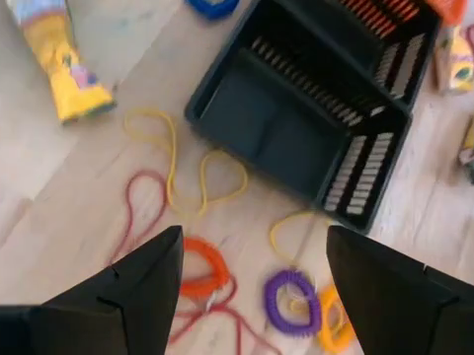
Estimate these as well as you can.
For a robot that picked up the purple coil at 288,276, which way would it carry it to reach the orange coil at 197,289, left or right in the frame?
left
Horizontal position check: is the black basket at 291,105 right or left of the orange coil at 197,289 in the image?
right
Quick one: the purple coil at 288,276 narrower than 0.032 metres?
no
